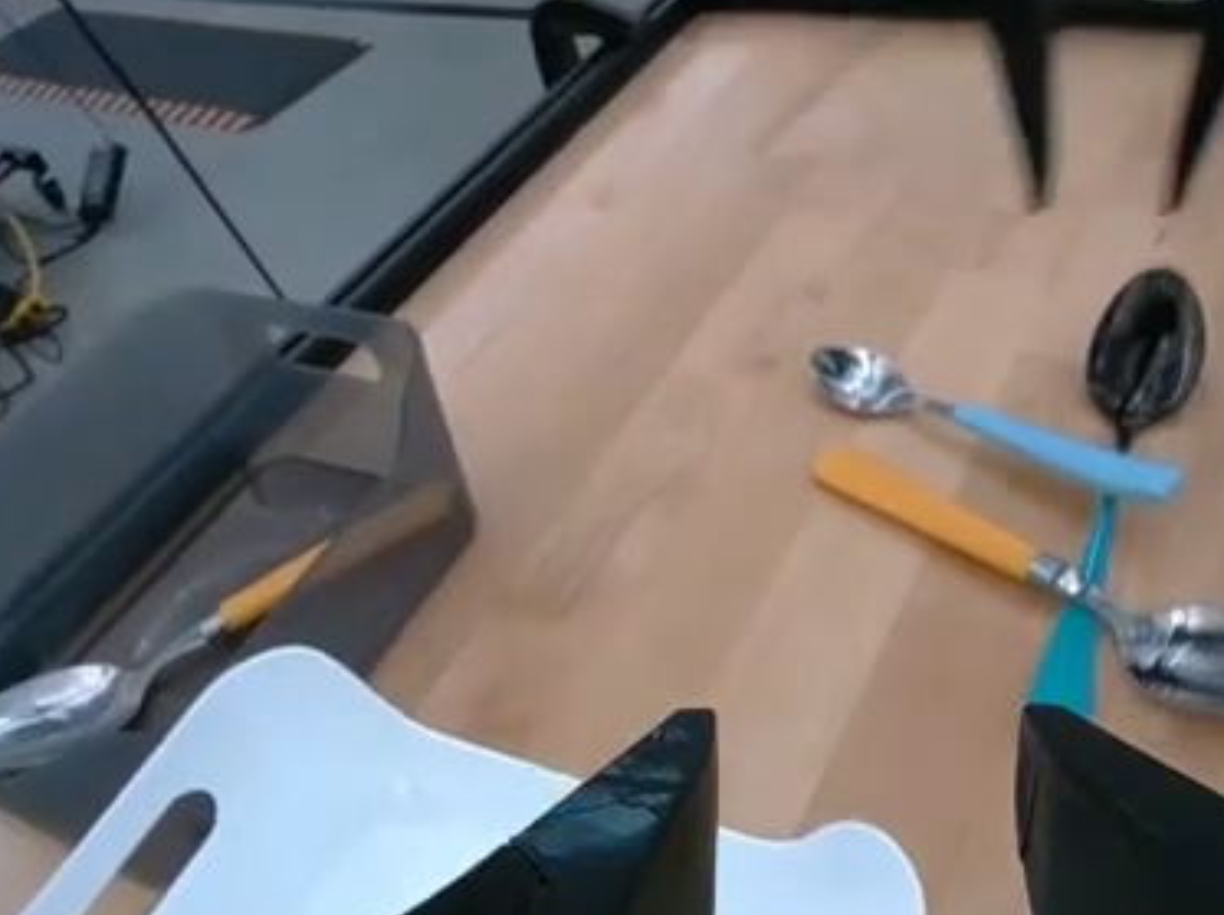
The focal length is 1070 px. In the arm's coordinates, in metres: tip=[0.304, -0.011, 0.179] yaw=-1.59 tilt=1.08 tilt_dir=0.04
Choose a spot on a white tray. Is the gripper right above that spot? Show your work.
White tray: pixel (369, 805)
Going straight down, the gripper lands: below the picture
Offset right in the picture: about -0.145 m
Offset up in the picture: about 0.101 m
Picture right, in the arm's axes = (cos(yaw), sin(yaw)) = (cos(-1.59), sin(-1.59)) = (-0.019, -1.000)
Picture up, in the arm's axes = (-sin(yaw), cos(yaw)) = (1.000, -0.019)
Move = offset right * picture right + offset up * picture up = -0.145 * (-0.019, -1.000) + 0.101 * (1.000, -0.019) = (0.104, 0.143) m
Goal = tip + move = (0.304, -0.011) + (0.104, 0.143) = (0.408, 0.132) m
Length of the move = sqrt(0.104^2 + 0.143^2) = 0.177 m
Lined up (within 0.02 m)? 0.177 >= 0.02, so no
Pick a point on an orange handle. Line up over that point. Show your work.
Orange handle: pixel (858, 473)
Going straight down, the gripper lands: below the picture
Offset right in the picture: about 0.008 m
Offset up in the picture: about 0.233 m
Picture right, in the arm's axes = (cos(yaw), sin(yaw)) = (cos(-1.59), sin(-1.59)) = (-0.019, -1.000)
Picture up, in the arm's axes = (-sin(yaw), cos(yaw)) = (1.000, -0.019)
Move = offset right * picture right + offset up * picture up = 0.008 * (-0.019, -1.000) + 0.233 * (1.000, -0.019) = (0.233, -0.012) m
Goal = tip + move = (0.304, -0.011) + (0.233, -0.012) = (0.537, -0.023) m
Length of the move = sqrt(0.233^2 + (-0.012)^2) = 0.233 m
Already lined up (within 0.02 m)? 0.233 >= 0.02, so no
